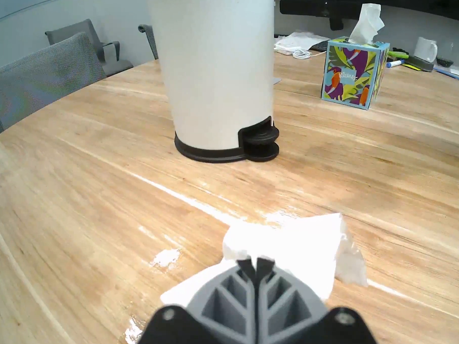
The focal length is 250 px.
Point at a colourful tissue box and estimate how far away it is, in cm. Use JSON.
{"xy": [354, 73], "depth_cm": 49.3}
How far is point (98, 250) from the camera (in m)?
0.263
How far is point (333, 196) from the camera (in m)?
0.321
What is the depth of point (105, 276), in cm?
23.9
